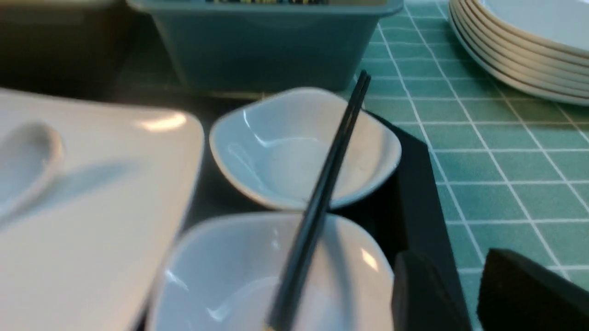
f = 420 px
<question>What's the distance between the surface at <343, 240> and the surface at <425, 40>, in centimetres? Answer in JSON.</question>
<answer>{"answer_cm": 36.4}</answer>
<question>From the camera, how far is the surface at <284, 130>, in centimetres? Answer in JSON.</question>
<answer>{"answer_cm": 34.4}</answer>
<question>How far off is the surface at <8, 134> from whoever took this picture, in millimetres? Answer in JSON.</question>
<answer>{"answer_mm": 321}</answer>
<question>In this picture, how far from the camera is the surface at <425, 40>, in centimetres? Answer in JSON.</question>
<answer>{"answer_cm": 51.5}</answer>
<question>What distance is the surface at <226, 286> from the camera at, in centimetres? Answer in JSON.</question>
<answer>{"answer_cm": 23.5}</answer>
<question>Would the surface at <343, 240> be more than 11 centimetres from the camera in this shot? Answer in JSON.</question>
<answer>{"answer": true}</answer>
